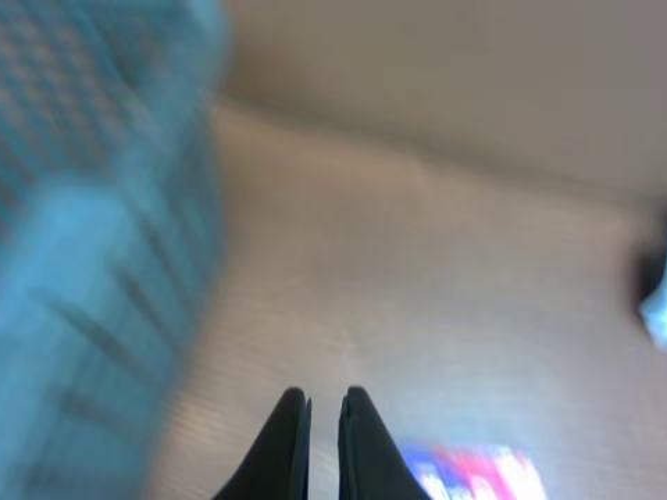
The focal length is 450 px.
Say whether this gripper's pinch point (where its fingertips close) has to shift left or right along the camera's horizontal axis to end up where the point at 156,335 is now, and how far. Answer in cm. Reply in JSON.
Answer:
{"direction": "left", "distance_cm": 12.2}

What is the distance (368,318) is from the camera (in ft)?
1.64

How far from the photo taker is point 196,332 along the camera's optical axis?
0.49m

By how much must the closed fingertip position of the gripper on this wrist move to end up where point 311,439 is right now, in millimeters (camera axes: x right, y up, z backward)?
(-17, -149, -338)

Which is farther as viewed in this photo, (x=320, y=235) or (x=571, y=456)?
(x=320, y=235)

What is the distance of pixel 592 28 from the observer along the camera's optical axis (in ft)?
1.35

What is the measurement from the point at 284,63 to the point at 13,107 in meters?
0.30

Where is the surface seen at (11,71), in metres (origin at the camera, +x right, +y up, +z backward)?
(-0.306, 0.170, -0.415)

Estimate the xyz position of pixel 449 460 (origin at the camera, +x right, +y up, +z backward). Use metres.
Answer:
(0.098, -0.179, -0.384)

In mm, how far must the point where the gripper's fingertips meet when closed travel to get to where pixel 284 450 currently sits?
29

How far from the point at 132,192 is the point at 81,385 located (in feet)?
0.35

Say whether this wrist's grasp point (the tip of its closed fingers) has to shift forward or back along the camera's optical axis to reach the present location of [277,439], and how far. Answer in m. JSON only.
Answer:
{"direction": "back", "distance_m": 0.025}

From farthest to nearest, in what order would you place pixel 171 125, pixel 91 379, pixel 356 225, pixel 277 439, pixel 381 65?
pixel 356 225 → pixel 381 65 → pixel 171 125 → pixel 91 379 → pixel 277 439

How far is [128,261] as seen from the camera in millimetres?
250

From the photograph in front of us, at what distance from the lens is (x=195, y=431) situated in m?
0.44

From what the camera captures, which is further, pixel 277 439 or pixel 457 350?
pixel 457 350

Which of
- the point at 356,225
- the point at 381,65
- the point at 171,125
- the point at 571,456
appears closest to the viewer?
the point at 171,125

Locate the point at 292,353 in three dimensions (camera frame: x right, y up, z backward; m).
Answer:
(-0.044, -0.110, -0.478)

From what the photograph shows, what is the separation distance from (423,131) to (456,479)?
395mm

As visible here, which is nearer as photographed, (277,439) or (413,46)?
(277,439)

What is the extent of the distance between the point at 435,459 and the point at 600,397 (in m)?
0.20

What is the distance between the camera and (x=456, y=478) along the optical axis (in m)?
0.37

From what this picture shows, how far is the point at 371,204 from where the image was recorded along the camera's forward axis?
580 millimetres

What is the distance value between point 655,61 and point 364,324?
36.9 centimetres

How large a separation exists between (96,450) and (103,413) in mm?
27

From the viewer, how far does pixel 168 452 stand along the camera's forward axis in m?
0.43

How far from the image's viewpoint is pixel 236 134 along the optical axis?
0.65 meters
